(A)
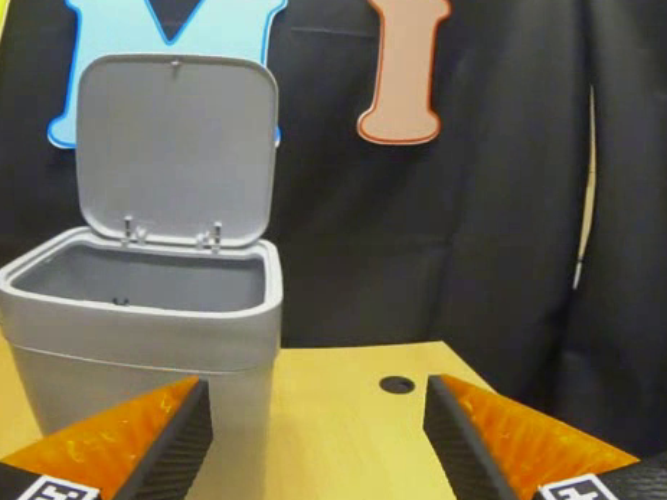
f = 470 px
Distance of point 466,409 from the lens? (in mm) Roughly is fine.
126
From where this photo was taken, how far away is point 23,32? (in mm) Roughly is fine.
508
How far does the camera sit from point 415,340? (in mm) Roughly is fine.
875
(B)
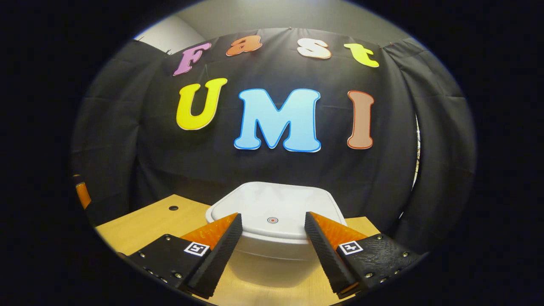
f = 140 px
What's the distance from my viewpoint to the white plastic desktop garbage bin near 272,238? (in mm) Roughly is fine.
131
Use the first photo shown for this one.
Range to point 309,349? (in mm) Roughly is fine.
760
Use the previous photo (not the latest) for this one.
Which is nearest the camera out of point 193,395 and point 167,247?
point 193,395
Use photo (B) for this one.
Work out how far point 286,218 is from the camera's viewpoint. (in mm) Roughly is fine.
169
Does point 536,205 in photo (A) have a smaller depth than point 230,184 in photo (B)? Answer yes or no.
No.
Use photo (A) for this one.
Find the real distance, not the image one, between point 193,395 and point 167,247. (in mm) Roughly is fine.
322
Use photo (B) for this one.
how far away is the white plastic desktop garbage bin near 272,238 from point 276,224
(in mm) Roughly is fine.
24
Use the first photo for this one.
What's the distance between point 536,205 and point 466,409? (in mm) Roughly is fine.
749
